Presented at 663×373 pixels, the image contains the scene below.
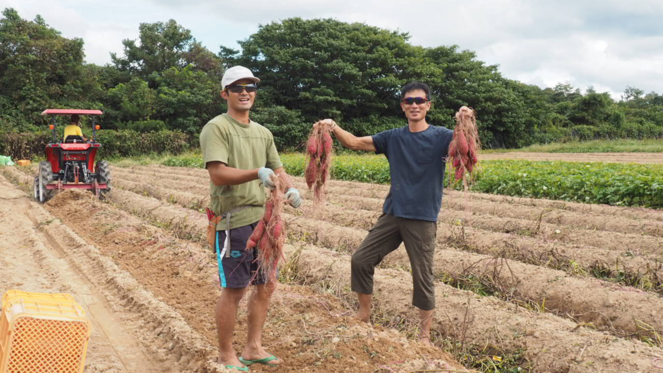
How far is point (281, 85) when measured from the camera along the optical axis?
32.7m

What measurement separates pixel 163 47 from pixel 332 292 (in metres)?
35.7

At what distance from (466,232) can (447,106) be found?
1176 inches

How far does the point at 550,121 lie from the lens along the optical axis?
1639 inches

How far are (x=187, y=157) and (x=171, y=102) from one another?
6429 millimetres

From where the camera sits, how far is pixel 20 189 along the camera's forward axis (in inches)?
544

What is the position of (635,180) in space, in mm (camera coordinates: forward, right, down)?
(9438, 5388, -103)

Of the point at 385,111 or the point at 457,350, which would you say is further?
the point at 385,111

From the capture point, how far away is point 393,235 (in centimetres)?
393

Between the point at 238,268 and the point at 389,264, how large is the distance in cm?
330

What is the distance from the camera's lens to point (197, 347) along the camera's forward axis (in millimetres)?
3811

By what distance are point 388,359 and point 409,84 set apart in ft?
6.32

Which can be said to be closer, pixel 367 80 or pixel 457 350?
pixel 457 350

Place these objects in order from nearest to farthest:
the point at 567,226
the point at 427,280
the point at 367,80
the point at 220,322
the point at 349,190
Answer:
the point at 220,322, the point at 427,280, the point at 567,226, the point at 349,190, the point at 367,80

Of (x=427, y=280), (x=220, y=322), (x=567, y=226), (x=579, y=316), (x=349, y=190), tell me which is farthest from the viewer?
(x=349, y=190)

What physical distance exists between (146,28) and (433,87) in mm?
19774

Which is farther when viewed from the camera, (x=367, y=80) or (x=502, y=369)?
(x=367, y=80)

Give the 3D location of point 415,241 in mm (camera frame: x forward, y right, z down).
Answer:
(3783, 594, 389)

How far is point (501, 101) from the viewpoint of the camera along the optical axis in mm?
36375

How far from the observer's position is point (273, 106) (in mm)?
29938

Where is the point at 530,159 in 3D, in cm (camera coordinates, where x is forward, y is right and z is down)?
(2461, 919, -124)

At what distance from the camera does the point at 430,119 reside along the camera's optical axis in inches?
1388

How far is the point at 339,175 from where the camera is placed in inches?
645
